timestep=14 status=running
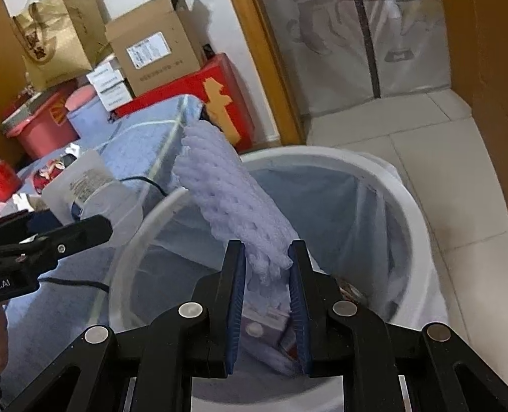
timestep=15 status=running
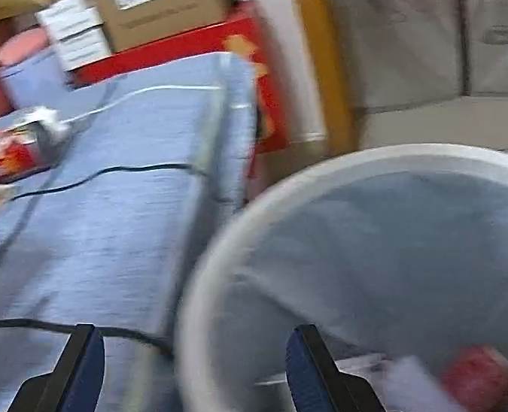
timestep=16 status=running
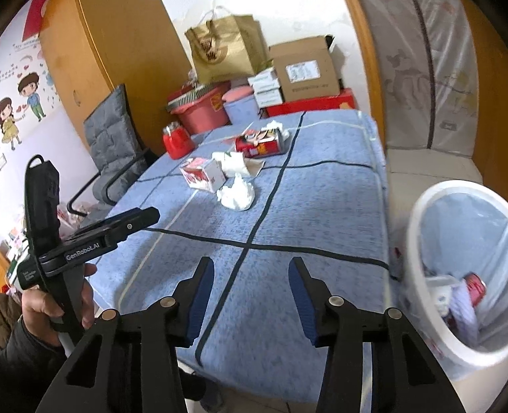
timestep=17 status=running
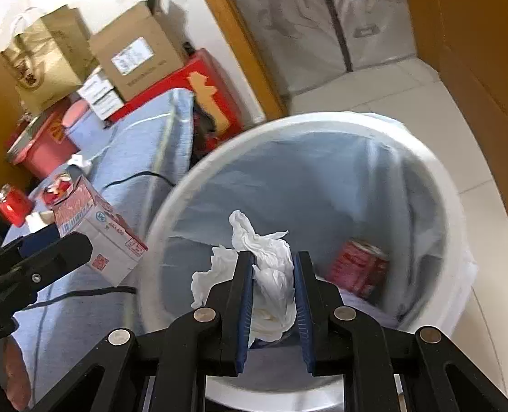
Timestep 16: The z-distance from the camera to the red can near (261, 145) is 14.3 inches.
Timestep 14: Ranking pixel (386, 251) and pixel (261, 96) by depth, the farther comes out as pixel (261, 96).
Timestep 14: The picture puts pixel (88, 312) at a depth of 9.1 inches.
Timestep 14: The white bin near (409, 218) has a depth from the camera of 7.5 inches.
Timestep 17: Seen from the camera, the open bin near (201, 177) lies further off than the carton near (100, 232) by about 4.8 inches.
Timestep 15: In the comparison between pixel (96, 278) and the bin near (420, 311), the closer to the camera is pixel (96, 278).
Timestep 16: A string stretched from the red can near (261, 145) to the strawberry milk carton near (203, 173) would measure 4.6 inches.
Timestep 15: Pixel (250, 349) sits 10.1 inches from the camera.
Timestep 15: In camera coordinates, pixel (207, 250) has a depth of 12.6 inches.
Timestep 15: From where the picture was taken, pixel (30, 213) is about 14.4 inches away.
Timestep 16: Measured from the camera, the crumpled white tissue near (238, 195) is 10.9 inches away.
